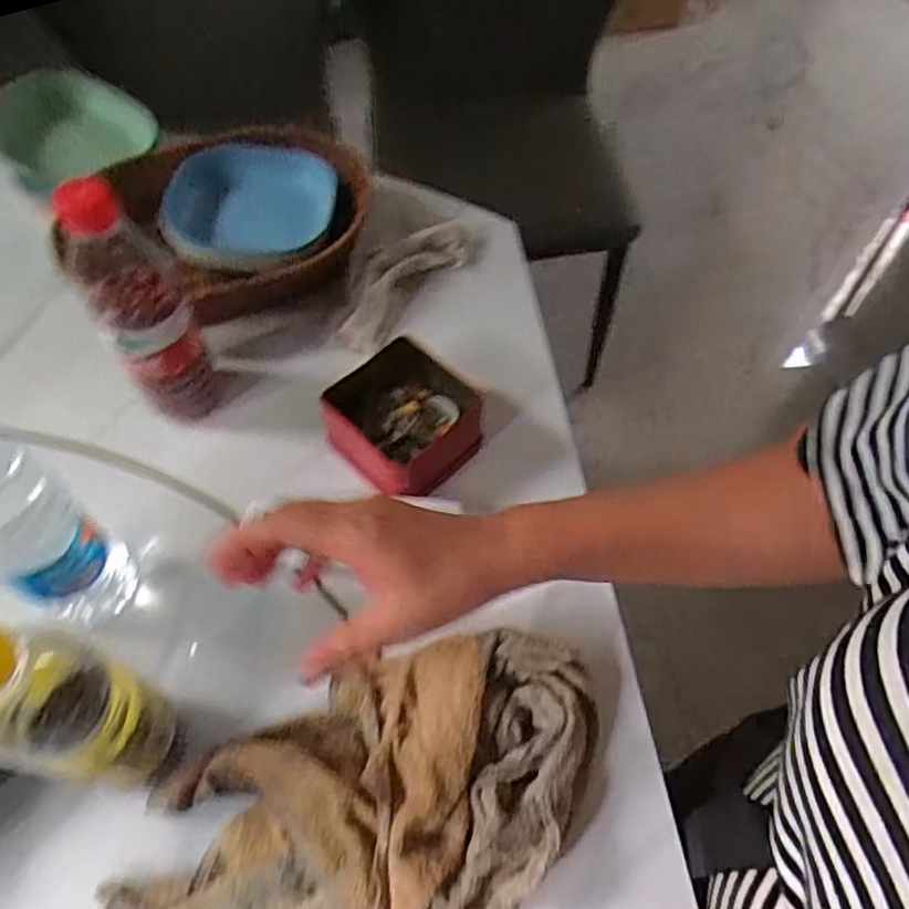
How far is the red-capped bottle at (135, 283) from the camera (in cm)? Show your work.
Edges: (64, 182), (207, 415)
Physical size ≈ 20.3 cm
Size in pixels = √((207 − 64)² + (415 − 182)²) = 273 px
Focal length ≈ 700 px
Depth = focal length × physical size ÷ size in pixels = 700 × 20.3 ÷ 273 = 52.1 cm
